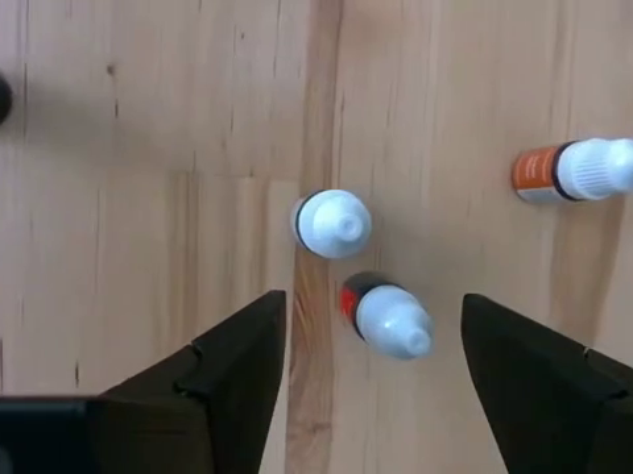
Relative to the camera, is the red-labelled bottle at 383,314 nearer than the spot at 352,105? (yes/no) Yes.
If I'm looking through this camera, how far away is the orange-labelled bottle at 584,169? 0.115 m.
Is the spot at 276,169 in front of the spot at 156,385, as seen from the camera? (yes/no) No.
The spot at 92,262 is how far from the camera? 0.135 m.
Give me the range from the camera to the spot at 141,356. 0.139 m.
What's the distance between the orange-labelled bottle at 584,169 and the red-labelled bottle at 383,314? 0.071 m.
